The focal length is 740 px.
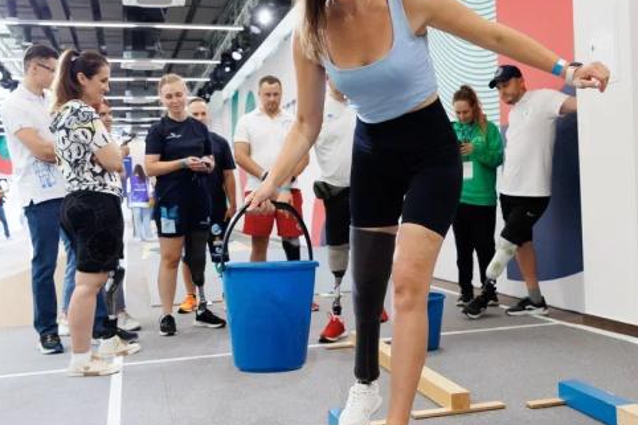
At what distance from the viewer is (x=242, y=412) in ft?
8.56

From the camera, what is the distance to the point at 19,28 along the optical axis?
50.1 feet

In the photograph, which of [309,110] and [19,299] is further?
[19,299]

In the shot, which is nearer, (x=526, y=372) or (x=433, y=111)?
(x=433, y=111)

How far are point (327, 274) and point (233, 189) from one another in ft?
7.14

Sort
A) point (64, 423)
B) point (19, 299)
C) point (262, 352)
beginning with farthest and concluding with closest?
point (19, 299)
point (262, 352)
point (64, 423)

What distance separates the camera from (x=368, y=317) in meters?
1.99

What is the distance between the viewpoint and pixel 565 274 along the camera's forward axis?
13.9ft

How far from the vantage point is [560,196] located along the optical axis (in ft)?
13.8

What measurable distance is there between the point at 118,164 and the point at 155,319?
1.82 meters

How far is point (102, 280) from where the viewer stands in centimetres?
320

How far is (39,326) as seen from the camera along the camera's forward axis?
392 centimetres

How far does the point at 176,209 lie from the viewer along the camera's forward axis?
4.14 metres

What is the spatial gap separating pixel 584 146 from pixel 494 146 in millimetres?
721

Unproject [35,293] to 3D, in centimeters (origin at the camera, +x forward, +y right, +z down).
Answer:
(386, -139, 40)

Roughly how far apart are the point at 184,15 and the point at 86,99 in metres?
10.9

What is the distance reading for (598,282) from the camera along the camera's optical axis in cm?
369

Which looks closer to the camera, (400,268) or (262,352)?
(400,268)

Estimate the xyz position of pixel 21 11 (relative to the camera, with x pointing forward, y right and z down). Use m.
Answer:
(13.51, -5.14, -3.52)

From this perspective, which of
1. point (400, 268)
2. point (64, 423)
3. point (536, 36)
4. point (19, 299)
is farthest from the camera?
point (19, 299)

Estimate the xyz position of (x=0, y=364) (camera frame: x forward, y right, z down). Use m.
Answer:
(3.68, -1.47, 0.71)

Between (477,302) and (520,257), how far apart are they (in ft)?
1.21

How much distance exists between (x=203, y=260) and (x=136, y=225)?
10.2 metres
